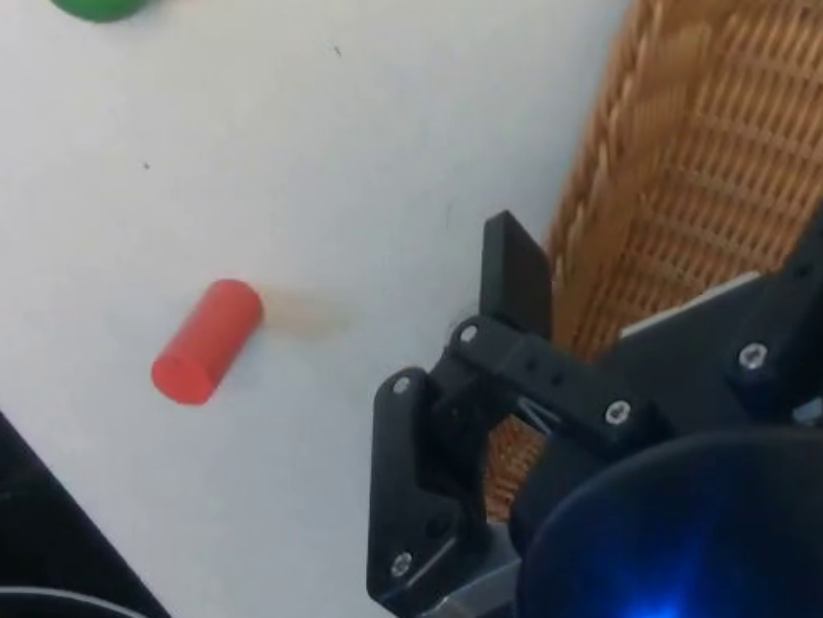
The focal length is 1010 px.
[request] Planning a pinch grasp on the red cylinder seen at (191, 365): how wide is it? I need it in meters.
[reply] The red cylinder seen at (191, 365): about 0.027 m.
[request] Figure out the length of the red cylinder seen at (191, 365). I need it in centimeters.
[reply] It measures roughly 6.7 cm.
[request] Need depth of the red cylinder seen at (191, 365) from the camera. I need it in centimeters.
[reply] Depth: 45.7 cm.
